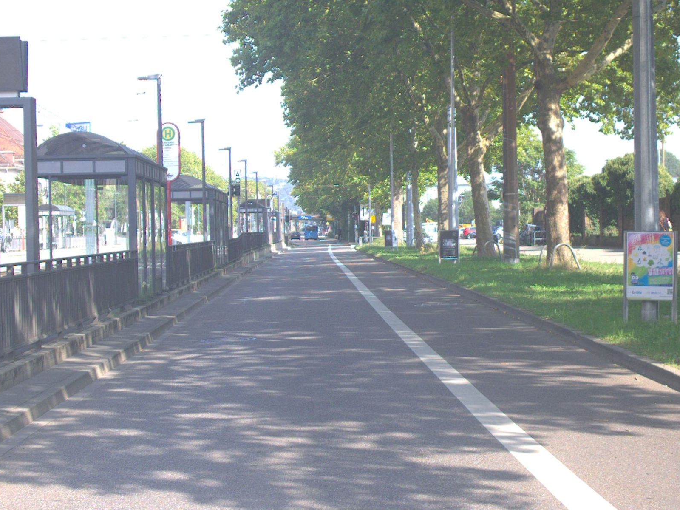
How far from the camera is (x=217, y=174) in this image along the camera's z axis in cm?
4453

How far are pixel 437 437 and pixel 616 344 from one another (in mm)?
6054

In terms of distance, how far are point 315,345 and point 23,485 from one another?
9.96m

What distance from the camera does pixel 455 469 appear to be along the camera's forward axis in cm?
902

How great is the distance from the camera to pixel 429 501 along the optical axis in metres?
8.03

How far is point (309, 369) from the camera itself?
1557cm

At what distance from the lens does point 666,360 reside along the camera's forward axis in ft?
46.9

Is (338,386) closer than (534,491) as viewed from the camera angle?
No

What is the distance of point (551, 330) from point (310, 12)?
1873 centimetres

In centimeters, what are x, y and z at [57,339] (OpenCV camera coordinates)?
(-322, 96, 1655)

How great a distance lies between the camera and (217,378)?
15064 millimetres

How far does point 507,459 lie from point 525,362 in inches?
249

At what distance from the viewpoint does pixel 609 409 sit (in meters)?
11.7

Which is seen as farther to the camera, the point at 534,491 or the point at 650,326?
the point at 650,326

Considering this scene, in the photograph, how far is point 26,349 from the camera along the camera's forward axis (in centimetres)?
1450

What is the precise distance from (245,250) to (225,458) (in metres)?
45.2

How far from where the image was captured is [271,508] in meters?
7.86

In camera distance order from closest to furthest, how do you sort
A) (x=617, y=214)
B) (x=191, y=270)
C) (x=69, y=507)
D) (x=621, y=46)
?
(x=69, y=507) → (x=191, y=270) → (x=621, y=46) → (x=617, y=214)

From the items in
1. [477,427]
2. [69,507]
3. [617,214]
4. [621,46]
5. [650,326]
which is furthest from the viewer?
[617,214]

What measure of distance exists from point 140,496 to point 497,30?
122 ft

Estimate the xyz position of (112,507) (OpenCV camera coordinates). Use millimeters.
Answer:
(-1243, 1374, 7963)

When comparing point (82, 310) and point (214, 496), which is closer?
point (214, 496)

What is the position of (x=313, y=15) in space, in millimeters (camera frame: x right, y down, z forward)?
(-674, -5966, 36412)
